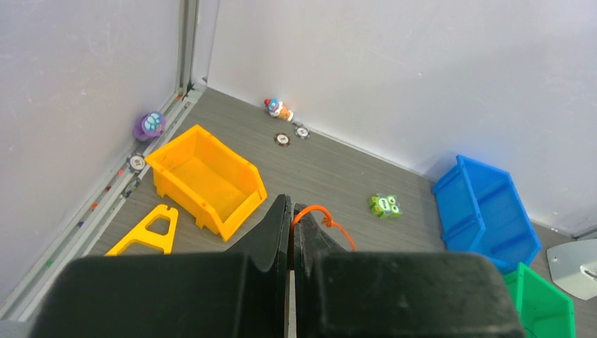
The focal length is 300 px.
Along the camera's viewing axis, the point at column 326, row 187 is 672 mm out.
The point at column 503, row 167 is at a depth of 772 mm.
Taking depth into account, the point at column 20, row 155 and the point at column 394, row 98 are 653 mm apart.
